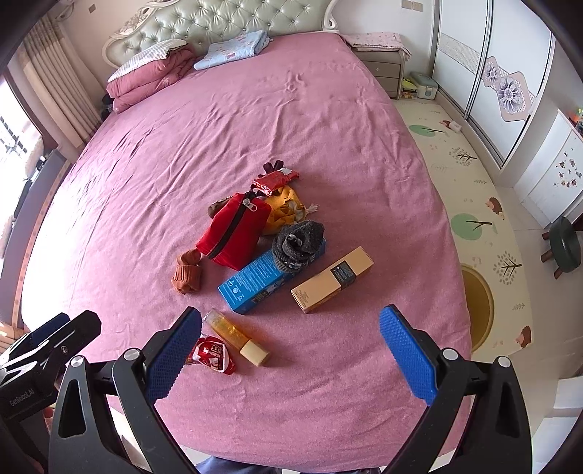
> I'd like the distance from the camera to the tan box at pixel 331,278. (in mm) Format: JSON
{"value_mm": 314}
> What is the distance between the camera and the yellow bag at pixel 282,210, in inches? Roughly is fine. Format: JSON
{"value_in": 14}
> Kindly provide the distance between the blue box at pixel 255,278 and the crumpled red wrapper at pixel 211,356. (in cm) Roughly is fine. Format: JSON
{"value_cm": 14}
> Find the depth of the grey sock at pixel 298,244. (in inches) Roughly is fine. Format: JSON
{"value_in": 11}
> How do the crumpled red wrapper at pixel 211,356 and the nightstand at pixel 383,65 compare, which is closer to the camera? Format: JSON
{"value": "crumpled red wrapper"}
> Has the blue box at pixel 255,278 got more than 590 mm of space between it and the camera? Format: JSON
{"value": false}
